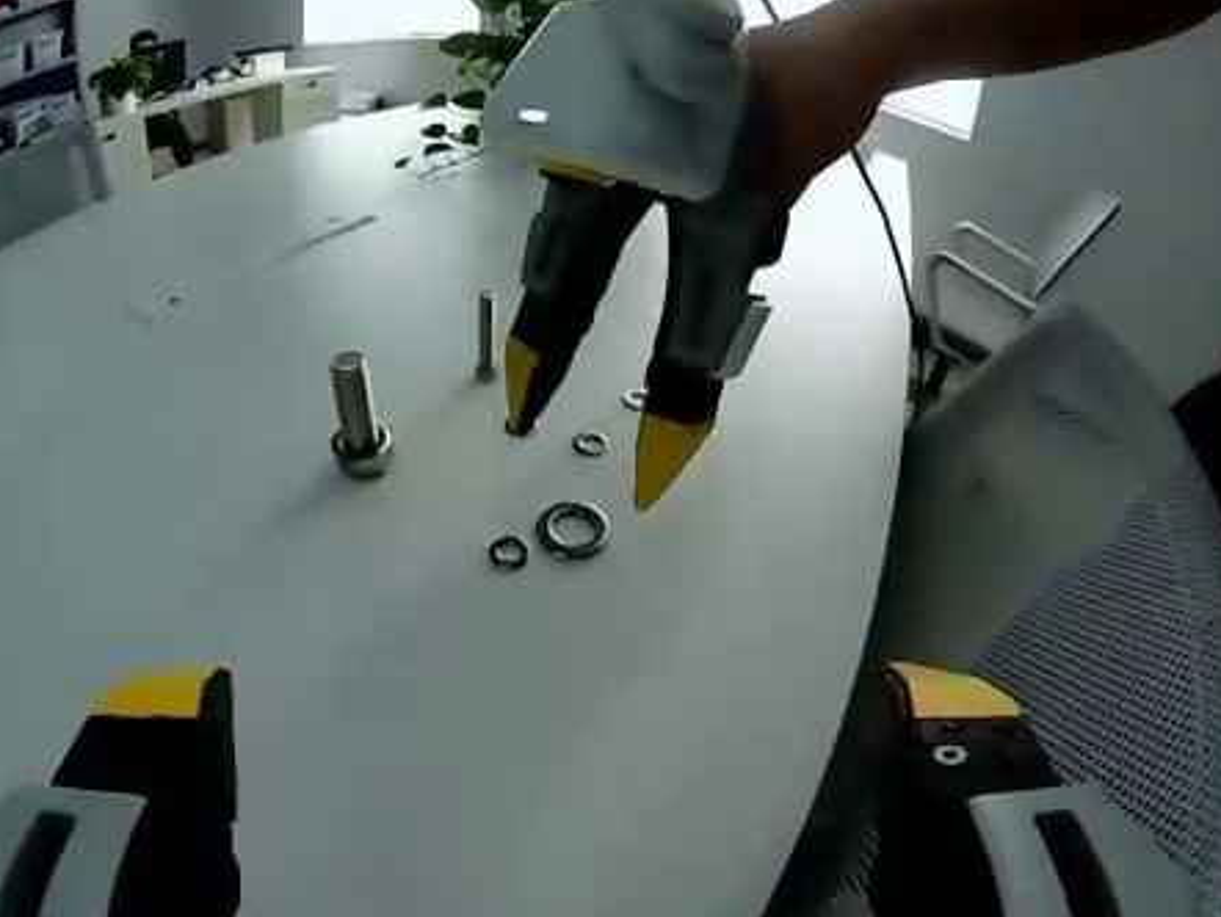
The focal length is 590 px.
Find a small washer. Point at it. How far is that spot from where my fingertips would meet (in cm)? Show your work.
Where the fingertips would meet: at (554, 699), depth ≈ 11.6 cm
Small washer: at (570, 509), depth ≈ 29.7 cm
Forward = object depth − fingertip depth = 29.7 − 11.6 = 18.1 cm
Right of the fingertips ≈ 1.3 cm
Down from the fingertips ≈ -1.6 cm
Total distance = √(forward² + right² + down²) = √(18.1² + 1.3² + (-1.6)²) = 18.2 cm
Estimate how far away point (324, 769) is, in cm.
18.4
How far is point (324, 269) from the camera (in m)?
0.516
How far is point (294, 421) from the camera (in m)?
0.341
